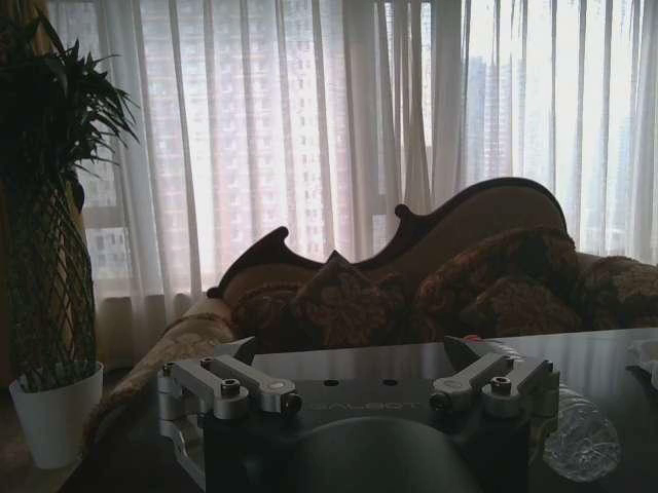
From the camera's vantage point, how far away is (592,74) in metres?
2.439

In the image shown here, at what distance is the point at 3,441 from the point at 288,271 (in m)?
1.483

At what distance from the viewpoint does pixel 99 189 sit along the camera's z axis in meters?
2.302

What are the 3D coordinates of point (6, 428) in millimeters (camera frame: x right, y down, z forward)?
(-1520, 846, 1882)

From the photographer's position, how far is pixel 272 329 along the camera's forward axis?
1.513 metres

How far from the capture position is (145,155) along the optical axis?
227.3cm

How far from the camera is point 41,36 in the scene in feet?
6.577

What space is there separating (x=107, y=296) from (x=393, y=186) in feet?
5.983

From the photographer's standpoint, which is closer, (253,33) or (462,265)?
(462,265)

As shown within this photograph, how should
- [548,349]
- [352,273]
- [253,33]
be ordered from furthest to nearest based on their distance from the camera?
1. [253,33]
2. [352,273]
3. [548,349]

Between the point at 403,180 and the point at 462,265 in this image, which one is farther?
the point at 403,180

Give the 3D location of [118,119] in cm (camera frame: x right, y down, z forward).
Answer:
(-104.3, -64.3, 198.3)

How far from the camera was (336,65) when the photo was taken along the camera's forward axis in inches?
90.67

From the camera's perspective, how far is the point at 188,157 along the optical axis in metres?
2.285

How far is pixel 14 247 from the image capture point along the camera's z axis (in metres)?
1.520

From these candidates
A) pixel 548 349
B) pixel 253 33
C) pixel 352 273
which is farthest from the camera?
pixel 253 33

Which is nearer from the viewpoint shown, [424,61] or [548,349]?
[548,349]

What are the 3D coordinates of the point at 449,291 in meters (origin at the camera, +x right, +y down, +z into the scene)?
(0.477, 0.165, 1.605)

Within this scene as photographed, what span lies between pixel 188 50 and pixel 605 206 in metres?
2.686

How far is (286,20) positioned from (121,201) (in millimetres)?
1392

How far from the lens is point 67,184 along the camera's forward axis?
65.79 inches

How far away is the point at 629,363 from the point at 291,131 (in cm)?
208.4

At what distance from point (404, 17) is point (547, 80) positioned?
95.5cm
